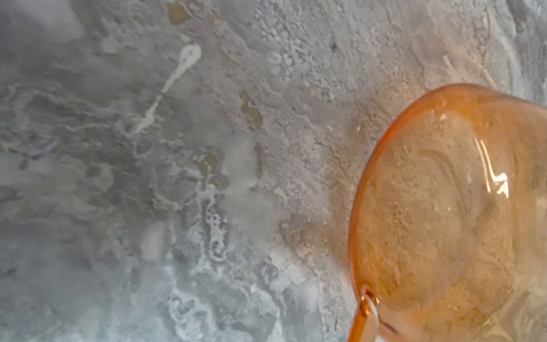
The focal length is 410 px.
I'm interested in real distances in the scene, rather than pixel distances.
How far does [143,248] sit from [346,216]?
0.07 metres

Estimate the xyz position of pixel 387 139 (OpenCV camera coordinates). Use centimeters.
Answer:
(4.6, -1.2, 15.5)

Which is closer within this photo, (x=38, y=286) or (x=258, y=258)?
(x=38, y=286)

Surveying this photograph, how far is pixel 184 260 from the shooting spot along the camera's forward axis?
13.0cm

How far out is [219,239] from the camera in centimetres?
13.4

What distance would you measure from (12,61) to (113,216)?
0.04 metres

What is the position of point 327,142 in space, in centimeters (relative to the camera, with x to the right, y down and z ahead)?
(2.0, -1.0, 14.4)

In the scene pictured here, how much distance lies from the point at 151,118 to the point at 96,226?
0.03m

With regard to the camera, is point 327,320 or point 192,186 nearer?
point 192,186

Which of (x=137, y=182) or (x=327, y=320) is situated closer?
(x=137, y=182)

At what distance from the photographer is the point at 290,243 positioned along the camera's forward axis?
0.15 m

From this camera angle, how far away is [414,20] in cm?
15.1

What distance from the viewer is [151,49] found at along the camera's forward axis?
0.374ft

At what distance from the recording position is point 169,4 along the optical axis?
0.372 feet

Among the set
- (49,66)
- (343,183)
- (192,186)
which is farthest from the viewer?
(343,183)

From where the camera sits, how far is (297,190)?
143mm

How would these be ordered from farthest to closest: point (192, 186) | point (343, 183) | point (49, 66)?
1. point (343, 183)
2. point (192, 186)
3. point (49, 66)

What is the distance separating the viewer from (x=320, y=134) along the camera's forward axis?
0.468 ft

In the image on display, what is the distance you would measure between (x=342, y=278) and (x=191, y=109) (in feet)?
0.28

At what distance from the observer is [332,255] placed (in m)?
0.15

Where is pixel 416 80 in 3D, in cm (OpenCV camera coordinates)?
(5.9, -3.4, 15.8)

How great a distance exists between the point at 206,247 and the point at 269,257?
2.3 cm

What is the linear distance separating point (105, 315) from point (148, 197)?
0.03 m
